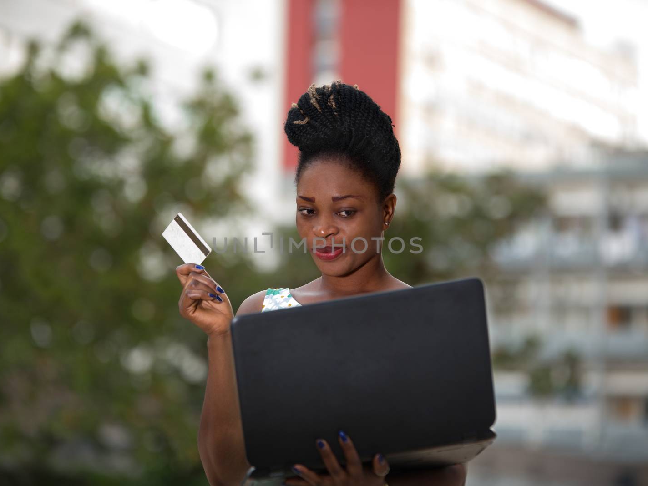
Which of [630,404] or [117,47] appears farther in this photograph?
[630,404]

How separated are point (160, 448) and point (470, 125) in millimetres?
53939

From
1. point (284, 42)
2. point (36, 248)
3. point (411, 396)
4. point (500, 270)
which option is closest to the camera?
point (411, 396)

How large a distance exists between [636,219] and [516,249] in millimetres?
3736

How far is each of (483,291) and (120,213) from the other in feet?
55.7

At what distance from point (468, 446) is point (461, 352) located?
18 cm

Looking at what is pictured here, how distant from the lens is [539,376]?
2978cm

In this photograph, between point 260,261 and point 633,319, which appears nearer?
point 260,261

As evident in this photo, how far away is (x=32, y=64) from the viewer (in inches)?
759

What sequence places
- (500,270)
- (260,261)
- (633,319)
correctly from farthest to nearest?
(633,319), (500,270), (260,261)

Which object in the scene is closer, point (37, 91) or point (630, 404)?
point (37, 91)

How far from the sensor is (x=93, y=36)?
19.8 meters

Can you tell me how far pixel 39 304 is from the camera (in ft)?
60.8

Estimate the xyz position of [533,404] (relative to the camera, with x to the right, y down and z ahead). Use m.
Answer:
(6.11, 4.72, 50.03)

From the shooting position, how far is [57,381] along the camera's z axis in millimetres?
19549

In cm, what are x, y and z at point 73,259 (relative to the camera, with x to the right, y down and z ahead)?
(-277, 18, 1889)

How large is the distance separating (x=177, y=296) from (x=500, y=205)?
11787 mm

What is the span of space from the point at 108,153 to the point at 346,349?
55.3 ft

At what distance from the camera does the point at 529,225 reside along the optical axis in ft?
126

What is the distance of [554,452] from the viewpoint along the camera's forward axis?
160ft

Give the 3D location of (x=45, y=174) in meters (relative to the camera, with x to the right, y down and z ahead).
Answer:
(-3.09, -0.76, 19.00)

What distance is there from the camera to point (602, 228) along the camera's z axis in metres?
49.0

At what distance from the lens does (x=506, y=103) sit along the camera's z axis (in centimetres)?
7941
